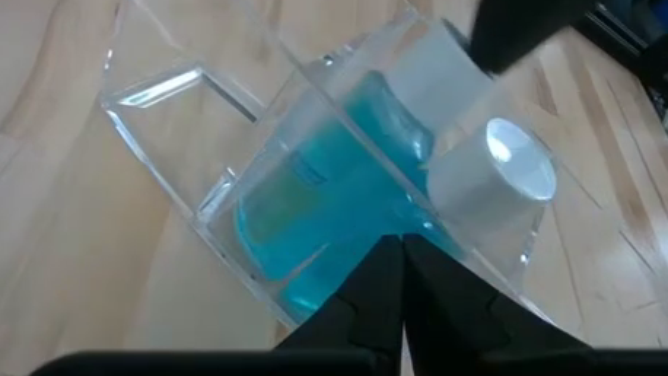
For this image, determine the depth of the cup wall at pixel (169, 124). (Unit: m) Just the number.
0.18

For this image, determine the depth of the spot at (225, 10). (Unit: m) Just the number.
0.23

For this image, determine the depth of the spot at (111, 45). (Unit: m) Just the number.
0.18

For this image, determine the depth of the spot at (114, 247). (Unit: m) Just the number.
0.15

For this image, determine the depth of the spot at (44, 150). (Unit: m) Just the number.
0.15

For this image, determine the depth of the spot at (129, 6). (Unit: m) Just the number.
0.20

Tell me the distance from the camera to the spot at (26, 185). (Unit: m) Just the number.
0.14

What's the distance from my viewpoint to the spot at (607, 104) (m)? Just the number.
0.46

